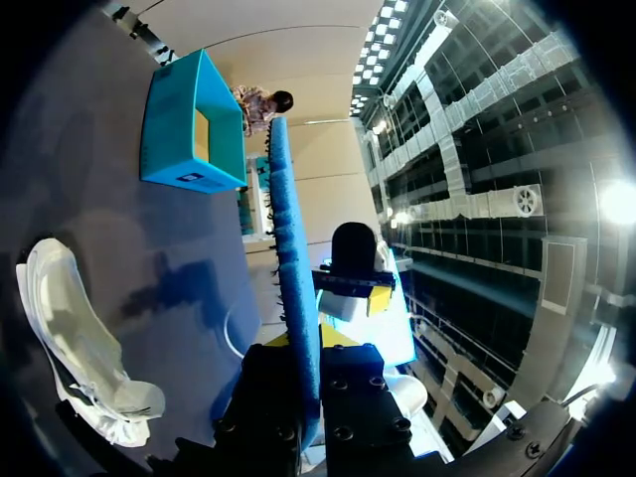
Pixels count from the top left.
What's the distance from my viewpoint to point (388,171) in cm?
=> 645
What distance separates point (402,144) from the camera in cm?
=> 539
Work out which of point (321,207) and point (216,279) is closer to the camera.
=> point (216,279)
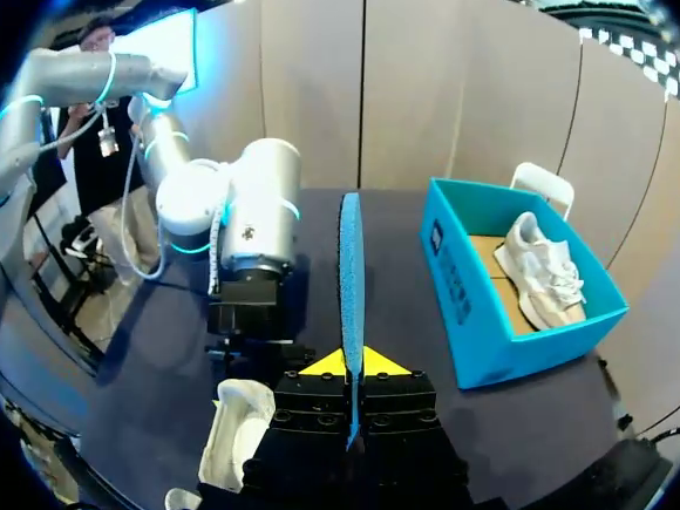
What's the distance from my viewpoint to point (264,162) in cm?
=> 30
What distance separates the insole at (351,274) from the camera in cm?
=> 10
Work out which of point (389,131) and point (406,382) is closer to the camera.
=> point (406,382)
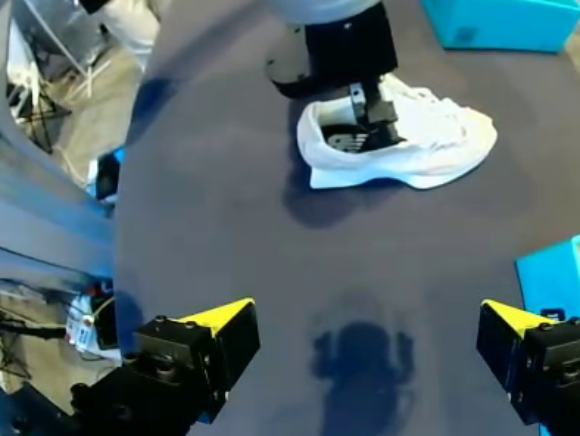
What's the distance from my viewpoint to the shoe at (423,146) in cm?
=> 34
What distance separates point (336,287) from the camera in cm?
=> 40
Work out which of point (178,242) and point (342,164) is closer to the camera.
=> point (342,164)
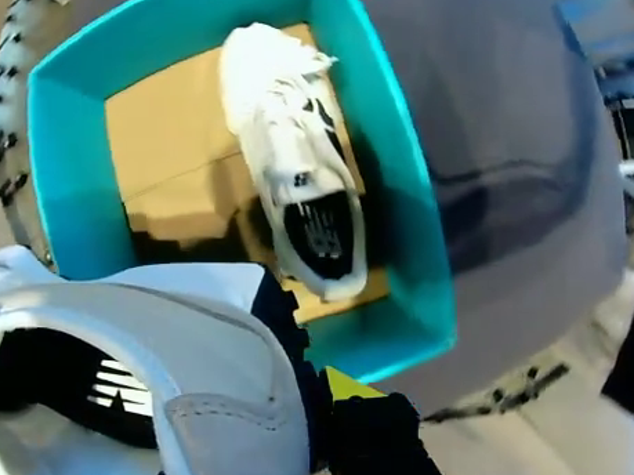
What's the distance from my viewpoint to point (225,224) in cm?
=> 31
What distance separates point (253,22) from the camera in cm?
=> 26
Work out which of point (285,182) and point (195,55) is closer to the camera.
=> point (285,182)
